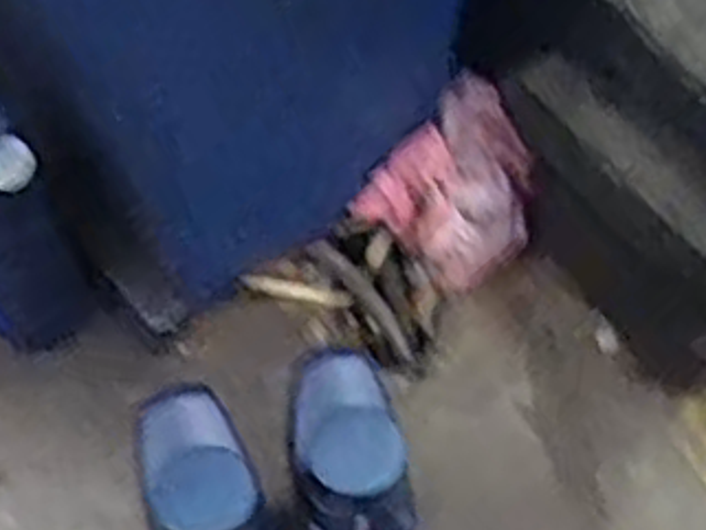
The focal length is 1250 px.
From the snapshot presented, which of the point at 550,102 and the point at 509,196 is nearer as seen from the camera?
the point at 550,102

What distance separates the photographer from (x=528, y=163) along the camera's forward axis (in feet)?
2.838

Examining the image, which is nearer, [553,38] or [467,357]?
[553,38]

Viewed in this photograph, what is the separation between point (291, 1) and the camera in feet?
2.805

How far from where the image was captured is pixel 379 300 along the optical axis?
91.2cm

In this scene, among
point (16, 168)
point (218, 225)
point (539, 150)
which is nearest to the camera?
point (16, 168)

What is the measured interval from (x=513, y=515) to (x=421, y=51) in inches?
12.37

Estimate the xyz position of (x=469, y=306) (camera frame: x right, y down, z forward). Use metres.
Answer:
(0.084, 0.030, 0.898)

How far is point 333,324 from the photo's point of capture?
2.962 ft

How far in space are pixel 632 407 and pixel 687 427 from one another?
0.039m

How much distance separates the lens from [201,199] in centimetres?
89.0

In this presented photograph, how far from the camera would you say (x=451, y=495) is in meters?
0.808

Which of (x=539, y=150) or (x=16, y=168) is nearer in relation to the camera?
(x=16, y=168)

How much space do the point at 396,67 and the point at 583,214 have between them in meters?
0.167

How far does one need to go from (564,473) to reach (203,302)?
0.276m

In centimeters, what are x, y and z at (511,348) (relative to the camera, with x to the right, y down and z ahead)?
(11.2, 5.9, 88.6)

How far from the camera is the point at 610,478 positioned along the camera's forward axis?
32.45 inches

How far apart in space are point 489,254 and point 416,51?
0.154 metres

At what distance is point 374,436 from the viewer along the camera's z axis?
58.7 centimetres

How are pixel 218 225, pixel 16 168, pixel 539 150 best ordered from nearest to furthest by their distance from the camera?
pixel 16 168, pixel 539 150, pixel 218 225

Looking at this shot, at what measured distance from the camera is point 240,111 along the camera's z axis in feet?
2.899

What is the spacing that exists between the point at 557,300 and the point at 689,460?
15.2 cm

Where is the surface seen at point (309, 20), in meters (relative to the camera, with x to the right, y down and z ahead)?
(-0.030, -0.167, 0.861)
